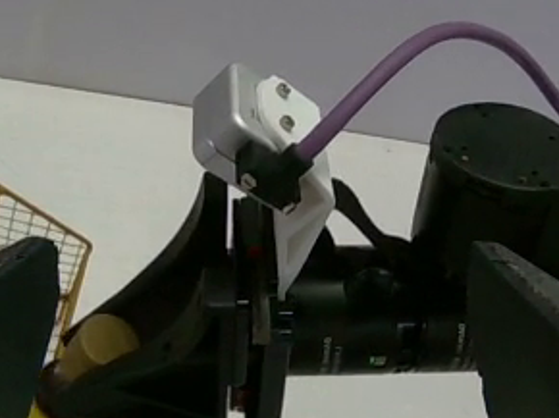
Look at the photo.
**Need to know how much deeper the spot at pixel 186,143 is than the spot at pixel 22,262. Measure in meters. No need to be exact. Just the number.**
0.69

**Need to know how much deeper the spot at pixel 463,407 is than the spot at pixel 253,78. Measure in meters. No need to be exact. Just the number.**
0.48

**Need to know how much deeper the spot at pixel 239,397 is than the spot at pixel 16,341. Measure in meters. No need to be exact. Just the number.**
0.20

